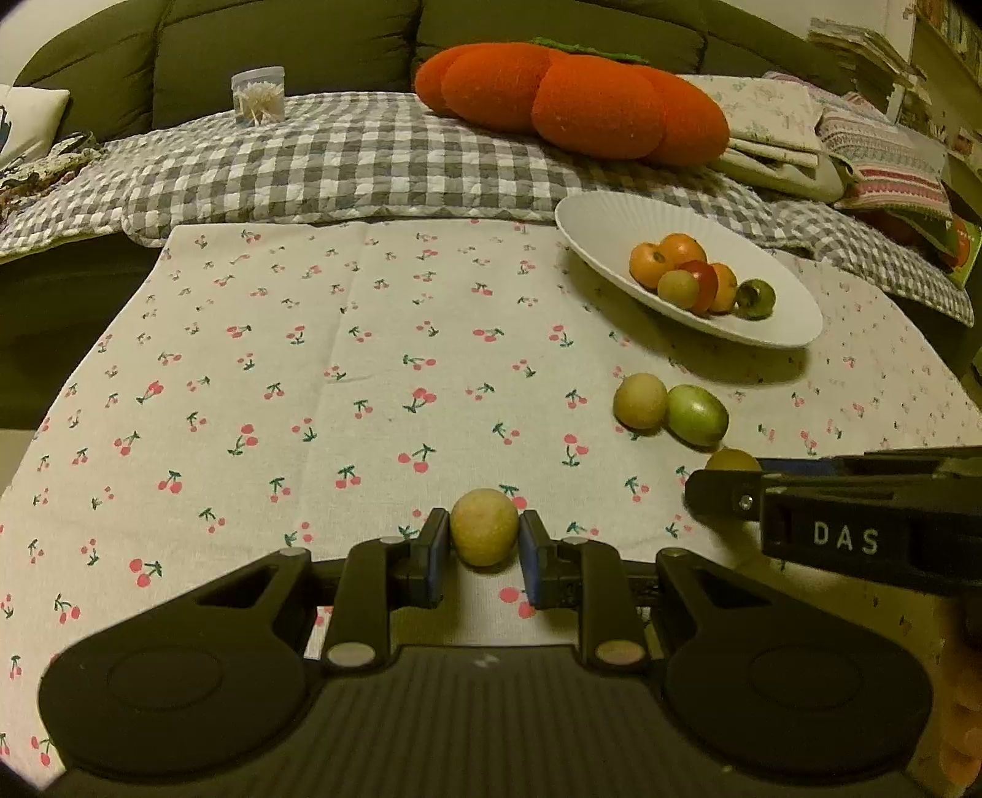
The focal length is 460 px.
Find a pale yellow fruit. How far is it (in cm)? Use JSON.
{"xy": [483, 526], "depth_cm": 14.4}
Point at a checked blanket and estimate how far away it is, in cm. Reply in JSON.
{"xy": [338, 166], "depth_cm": 34.1}
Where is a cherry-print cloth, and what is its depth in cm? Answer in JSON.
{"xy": [307, 369], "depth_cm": 22.5}
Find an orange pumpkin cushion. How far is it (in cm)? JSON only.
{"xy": [571, 102], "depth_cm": 32.6}
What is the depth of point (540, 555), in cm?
11.4
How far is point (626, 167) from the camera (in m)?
0.402
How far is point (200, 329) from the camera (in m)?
0.243
